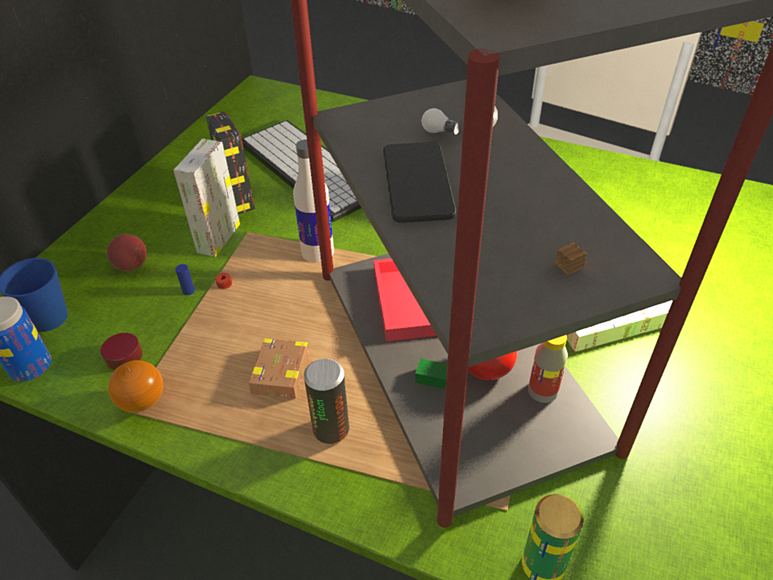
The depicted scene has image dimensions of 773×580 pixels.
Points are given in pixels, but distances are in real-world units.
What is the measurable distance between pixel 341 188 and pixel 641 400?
75.0cm

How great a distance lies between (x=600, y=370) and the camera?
3.528 feet

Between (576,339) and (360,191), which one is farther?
(576,339)

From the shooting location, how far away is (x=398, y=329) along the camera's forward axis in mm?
1085

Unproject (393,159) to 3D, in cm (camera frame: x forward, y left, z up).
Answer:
(90.0, -0.9, 17.0)

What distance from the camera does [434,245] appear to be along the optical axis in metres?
0.79

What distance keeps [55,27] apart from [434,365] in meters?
0.86

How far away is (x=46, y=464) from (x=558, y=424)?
1.09m

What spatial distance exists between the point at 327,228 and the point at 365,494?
1.437ft

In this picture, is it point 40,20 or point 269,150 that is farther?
point 269,150

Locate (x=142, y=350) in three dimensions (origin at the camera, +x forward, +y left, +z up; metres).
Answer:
(1.115, 0.393, -0.098)

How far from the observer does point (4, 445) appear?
1345 millimetres

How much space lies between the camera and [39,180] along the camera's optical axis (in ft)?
4.09

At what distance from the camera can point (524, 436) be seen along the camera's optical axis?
3.186 ft

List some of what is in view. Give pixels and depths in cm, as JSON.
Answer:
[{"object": "ball", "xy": [126, 252], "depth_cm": 121.1}, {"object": "box", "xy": [279, 368], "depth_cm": 105.2}]

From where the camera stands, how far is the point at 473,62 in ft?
1.47

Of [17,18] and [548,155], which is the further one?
[17,18]

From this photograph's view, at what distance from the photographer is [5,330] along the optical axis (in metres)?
1.00
